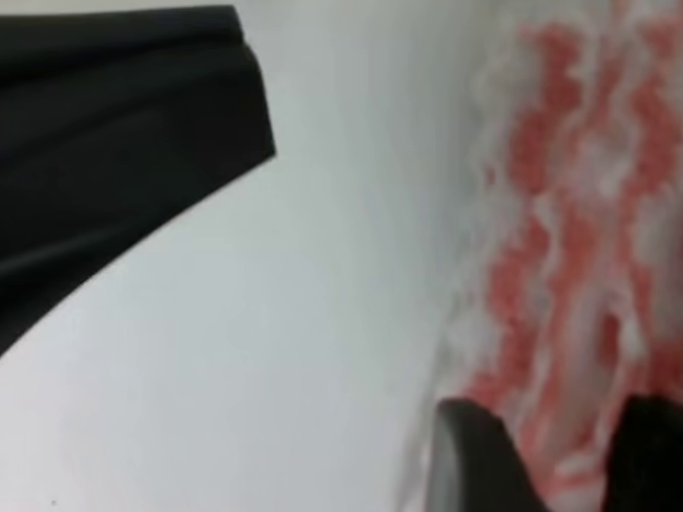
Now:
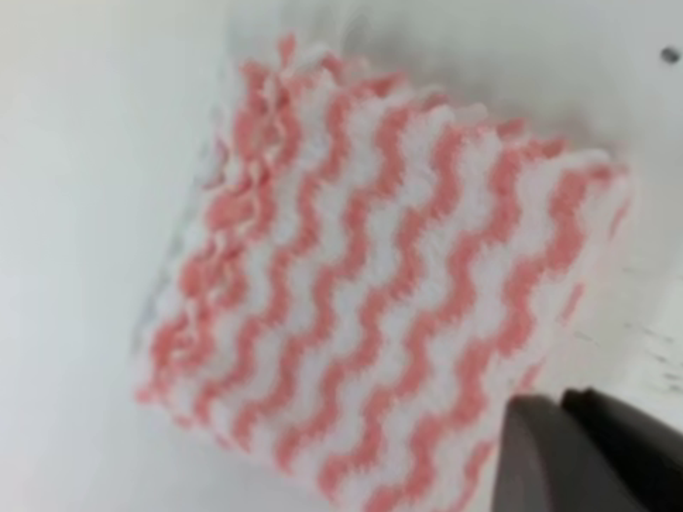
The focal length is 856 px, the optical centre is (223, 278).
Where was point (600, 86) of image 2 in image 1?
out of view
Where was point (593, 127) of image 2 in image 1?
out of view
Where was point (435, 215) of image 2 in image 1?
out of view
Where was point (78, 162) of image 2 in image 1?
[255, 205]
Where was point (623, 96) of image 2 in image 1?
out of view
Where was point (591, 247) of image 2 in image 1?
out of view
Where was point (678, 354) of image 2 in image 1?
out of view
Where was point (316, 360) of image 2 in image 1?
out of view
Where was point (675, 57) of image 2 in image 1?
out of view
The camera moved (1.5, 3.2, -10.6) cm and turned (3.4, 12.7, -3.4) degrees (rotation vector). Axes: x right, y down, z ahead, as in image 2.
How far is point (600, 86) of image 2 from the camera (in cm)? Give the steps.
In image 1: out of view, so can't triangulate
Depth ≈ 20.6 cm
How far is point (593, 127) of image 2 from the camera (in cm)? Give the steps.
In image 1: out of view, so can't triangulate
Depth ≈ 20.7 cm
